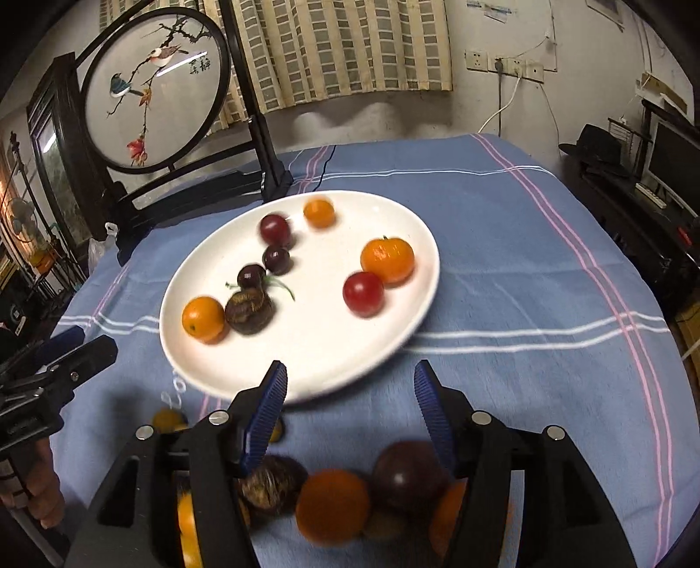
Operator: The spot at [470, 220] — depth? (in cm)
Robot: That's 27.7 cm.
Operator: Which is the far one, the round embroidered screen at pixel [174, 132] or the brown wrinkled fruit at pixel [249, 310]?
Robot: The round embroidered screen is deeper.
Operator: Say which is more distant from the camera: the red tomato at pixel [362, 293] or the dark plum at pixel [275, 228].
Robot: The dark plum is more distant.
Operator: Find the depth of the spot at [420, 253]. (in cm)
Robot: The depth is 22.0 cm.
